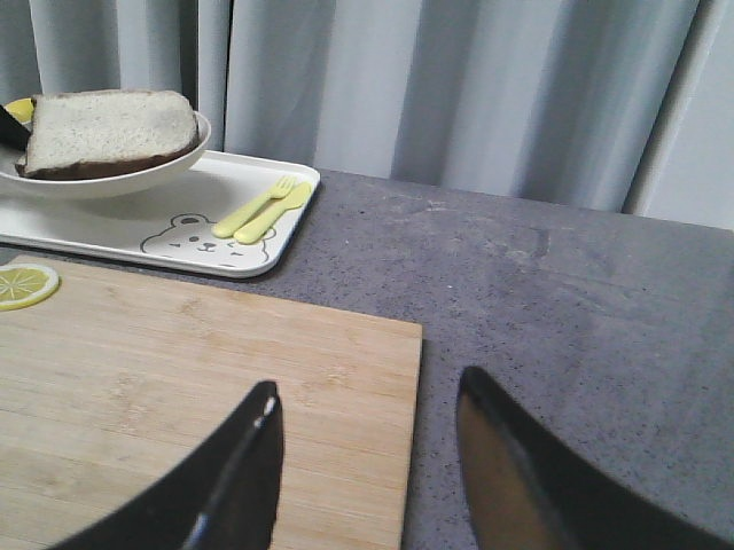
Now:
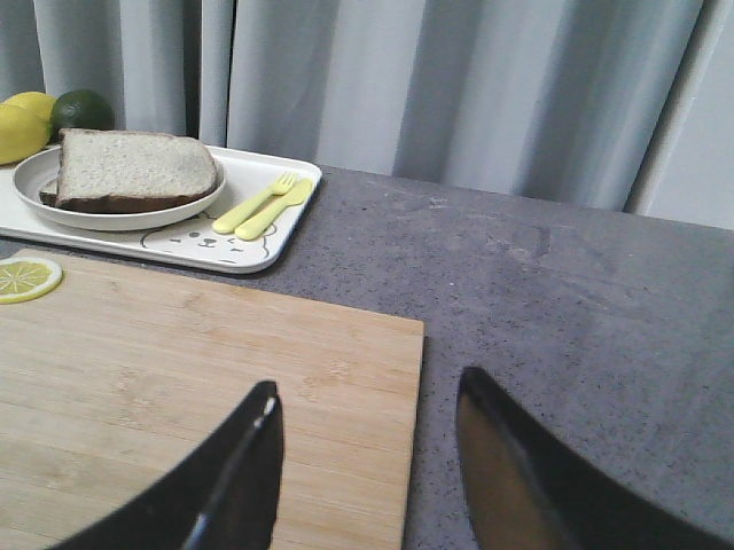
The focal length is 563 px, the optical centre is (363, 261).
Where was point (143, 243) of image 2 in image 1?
[143, 248]
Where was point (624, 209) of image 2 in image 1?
[622, 209]
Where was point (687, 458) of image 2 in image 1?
[687, 460]
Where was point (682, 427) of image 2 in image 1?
[682, 429]
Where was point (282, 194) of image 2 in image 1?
[281, 197]
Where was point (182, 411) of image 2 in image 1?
[180, 417]
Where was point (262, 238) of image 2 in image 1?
[261, 242]
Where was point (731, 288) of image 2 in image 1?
[730, 288]
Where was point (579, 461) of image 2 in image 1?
on the gripper
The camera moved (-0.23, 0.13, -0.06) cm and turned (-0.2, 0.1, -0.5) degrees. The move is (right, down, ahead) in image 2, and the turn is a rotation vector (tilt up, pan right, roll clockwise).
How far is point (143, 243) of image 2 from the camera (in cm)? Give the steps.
Same point in image 1: (143, 248)
Lens distortion: small
With the camera's turn undone = (143, 248) rotated by (0.2, -0.1, 0.5) degrees = (142, 244)
Shift in x = 142 - 143 = -1 px, too small to triangulate
Depth by eye ≈ 50.6 cm
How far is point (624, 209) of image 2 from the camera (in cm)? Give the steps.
Same point in image 1: (622, 209)
Lens distortion: small
With the camera's turn undone = (622, 209) rotated by (0.2, -0.1, 0.5) degrees = (621, 209)
Shift in x = 621 - 624 = -3 px, too small to triangulate
Depth by eye ≈ 73.4 cm
